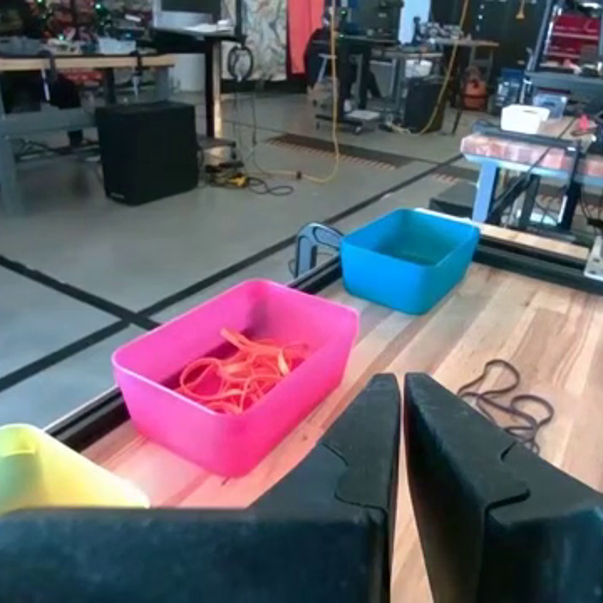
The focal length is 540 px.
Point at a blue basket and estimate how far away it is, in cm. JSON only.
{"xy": [387, 278], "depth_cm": 63.2}
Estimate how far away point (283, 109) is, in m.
5.941
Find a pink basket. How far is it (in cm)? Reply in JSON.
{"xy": [223, 441], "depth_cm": 36.8}
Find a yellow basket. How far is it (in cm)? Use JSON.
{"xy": [14, 469], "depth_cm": 33.5}
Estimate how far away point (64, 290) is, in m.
2.387
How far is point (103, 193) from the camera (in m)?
3.616
